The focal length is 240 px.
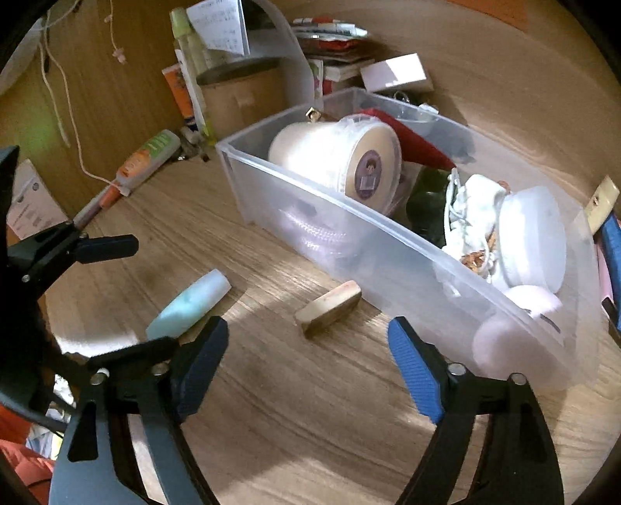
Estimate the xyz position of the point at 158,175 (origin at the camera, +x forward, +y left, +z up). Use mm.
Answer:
(275, 207, 115)

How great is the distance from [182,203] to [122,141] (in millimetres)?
178

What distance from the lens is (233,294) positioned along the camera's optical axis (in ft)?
0.530

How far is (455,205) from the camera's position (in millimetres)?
129

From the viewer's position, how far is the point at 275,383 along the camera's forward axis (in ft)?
0.408

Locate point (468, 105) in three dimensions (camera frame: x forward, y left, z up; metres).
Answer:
(0.208, -0.208, 0.195)

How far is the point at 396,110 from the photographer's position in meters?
0.186

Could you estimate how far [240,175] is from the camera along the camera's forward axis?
14.4 centimetres

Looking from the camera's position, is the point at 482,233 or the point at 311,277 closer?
the point at 482,233

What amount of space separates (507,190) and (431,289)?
3.72 inches

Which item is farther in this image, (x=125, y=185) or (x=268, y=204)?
(x=125, y=185)

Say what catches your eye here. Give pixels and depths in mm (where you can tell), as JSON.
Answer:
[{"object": "clear bin", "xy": [388, 249]}, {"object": "wooden block", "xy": [328, 307], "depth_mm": 127}]

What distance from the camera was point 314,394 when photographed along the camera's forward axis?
0.119 m

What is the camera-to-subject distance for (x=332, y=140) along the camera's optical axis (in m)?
0.109

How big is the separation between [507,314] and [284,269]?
0.141m

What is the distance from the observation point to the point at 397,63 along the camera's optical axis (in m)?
0.177

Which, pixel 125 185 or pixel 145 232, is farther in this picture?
pixel 125 185

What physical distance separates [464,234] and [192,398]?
15.7 cm
